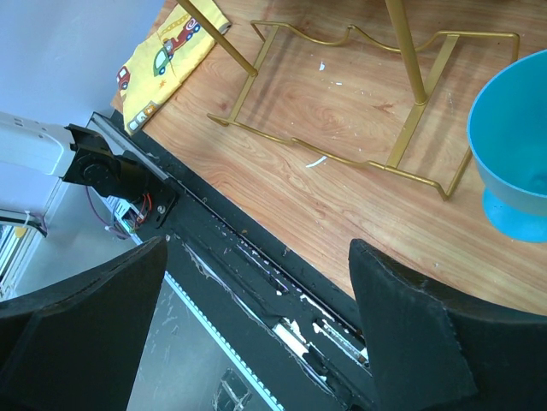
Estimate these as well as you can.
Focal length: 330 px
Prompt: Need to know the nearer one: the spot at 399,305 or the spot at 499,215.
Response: the spot at 399,305

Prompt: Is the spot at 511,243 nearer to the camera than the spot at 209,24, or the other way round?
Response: the spot at 511,243

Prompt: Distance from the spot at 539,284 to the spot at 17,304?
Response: 352 mm

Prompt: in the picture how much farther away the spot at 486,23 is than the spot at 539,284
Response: 71 mm

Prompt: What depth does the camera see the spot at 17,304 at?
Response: 74 mm

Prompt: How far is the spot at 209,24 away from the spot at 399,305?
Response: 387 mm

